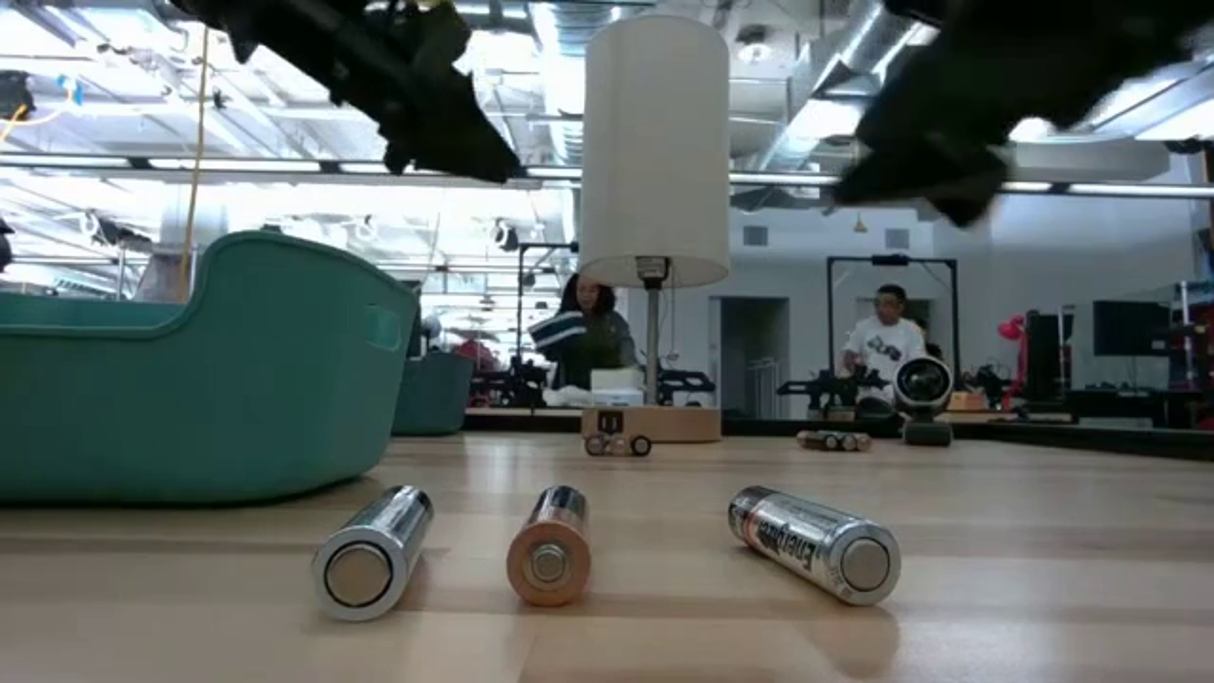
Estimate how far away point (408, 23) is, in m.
0.468
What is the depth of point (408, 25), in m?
0.468
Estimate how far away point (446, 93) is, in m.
0.450
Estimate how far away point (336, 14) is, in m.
0.444
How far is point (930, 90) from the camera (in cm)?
21.4
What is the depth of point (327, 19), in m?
0.439
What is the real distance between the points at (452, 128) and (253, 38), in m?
0.152
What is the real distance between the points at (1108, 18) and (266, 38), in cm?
48.4
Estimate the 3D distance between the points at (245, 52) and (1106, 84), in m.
0.511
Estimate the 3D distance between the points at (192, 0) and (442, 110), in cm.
19.1
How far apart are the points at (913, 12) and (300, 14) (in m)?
0.392
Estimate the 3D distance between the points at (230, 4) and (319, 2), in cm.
6.8
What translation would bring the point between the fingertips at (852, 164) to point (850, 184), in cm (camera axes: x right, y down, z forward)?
0.6, 0.4, 1.8
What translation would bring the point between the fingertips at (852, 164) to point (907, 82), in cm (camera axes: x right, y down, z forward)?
1.0, -2.2, -2.4
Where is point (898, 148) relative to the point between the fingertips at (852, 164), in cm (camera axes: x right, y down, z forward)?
2.9, -1.3, 2.4
